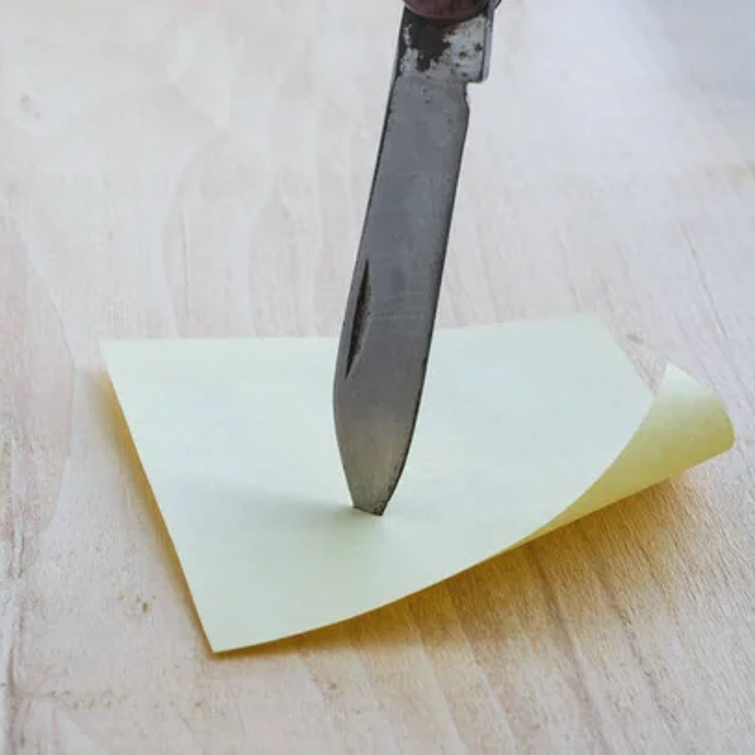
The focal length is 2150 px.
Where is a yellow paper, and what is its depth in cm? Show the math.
Location: (455, 485)
Edges: (154, 490), (728, 418)
Size in the image = sqrt((728 - 154)**2 + (490 - 418)**2) = 578 px
Physical size ~ 7.4 cm
Distance from the camera = focal length * physical size / size in the image = 2150 * 7.4 / 578 = 27.5 cm
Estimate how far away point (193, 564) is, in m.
0.260
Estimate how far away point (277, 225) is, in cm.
32.4
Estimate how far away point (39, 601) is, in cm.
25.7
